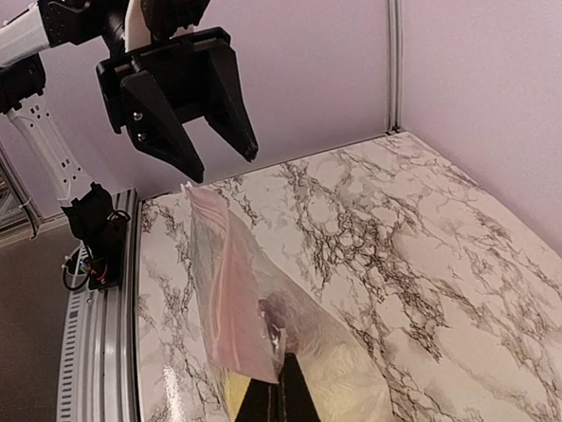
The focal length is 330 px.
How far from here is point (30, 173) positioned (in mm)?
638

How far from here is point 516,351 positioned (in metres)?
0.338

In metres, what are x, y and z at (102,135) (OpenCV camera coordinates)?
(-0.414, -0.176, 0.670)

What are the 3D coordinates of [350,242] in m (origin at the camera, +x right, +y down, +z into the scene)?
(0.117, 0.053, 0.544)

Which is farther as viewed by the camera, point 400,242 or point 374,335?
point 400,242

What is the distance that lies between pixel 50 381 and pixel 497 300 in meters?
0.694

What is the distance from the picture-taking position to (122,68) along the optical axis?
18.5cm

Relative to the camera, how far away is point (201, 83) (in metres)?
0.225

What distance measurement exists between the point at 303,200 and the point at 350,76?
370mm

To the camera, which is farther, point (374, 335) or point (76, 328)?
point (76, 328)

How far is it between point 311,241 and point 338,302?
0.134 m

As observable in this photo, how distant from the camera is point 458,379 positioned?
33.3 centimetres

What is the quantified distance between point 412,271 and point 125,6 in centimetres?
50.4

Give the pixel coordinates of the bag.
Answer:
(246,302)

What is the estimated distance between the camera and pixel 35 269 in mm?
576

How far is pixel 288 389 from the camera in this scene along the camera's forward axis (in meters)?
0.073

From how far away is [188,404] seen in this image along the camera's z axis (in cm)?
35.4

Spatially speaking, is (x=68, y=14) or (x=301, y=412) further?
(x=68, y=14)
